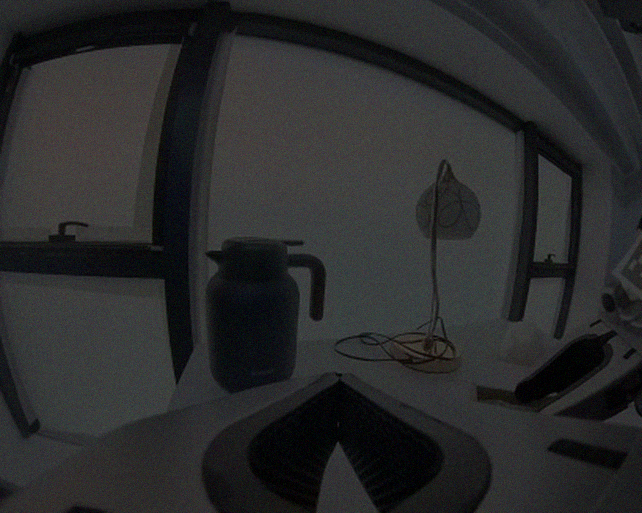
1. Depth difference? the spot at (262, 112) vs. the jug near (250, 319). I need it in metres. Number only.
0.433
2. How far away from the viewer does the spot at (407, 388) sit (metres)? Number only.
0.344
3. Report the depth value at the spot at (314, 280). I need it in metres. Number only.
0.379
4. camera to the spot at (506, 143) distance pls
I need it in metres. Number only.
1.035
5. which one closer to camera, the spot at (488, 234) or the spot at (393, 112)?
spot at (393, 112)
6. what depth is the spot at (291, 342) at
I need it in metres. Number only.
0.330
